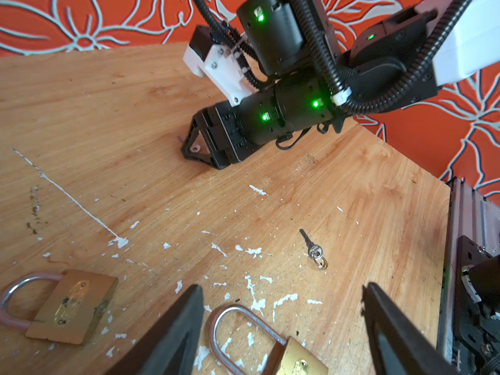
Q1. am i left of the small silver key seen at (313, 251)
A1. Yes

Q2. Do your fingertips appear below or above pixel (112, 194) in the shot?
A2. The fingertips appear below pixel (112, 194) in the shot.

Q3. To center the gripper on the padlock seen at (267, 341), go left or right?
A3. Left for the padlock seen at (267, 341).

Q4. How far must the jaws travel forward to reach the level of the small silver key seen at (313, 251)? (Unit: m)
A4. 0.164 m in the pointing direction.

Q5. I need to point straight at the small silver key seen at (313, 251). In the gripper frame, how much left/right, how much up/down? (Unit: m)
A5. Move 0.046 m to the right and 0.146 m down.

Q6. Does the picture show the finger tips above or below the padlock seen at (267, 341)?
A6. The finger tips appear above the padlock seen at (267, 341) in the picture.

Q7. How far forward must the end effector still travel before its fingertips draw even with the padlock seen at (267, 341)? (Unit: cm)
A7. Approximately 6.7 cm.

